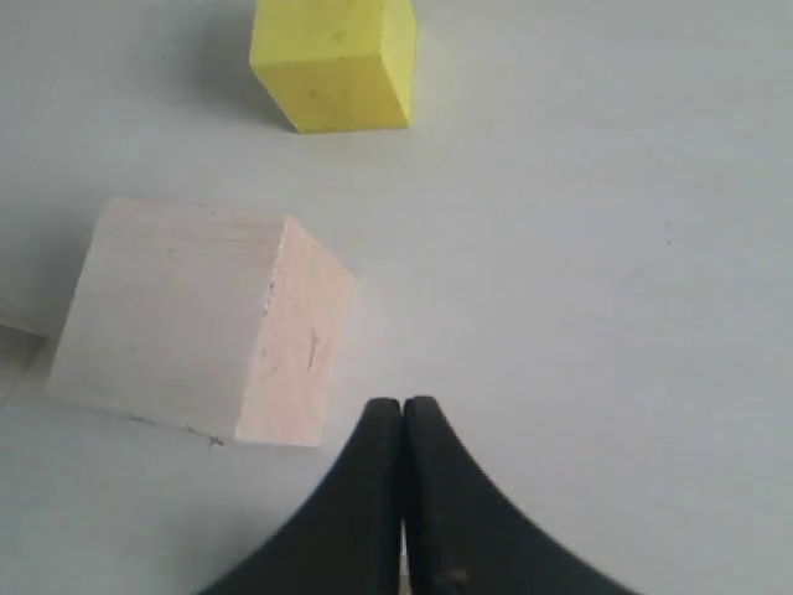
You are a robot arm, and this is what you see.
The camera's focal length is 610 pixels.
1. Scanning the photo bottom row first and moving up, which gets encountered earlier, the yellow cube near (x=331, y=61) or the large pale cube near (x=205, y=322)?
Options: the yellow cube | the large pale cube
the large pale cube
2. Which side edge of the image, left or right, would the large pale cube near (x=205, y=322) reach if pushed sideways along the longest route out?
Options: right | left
right
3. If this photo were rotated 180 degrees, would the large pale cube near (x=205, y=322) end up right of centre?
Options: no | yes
yes
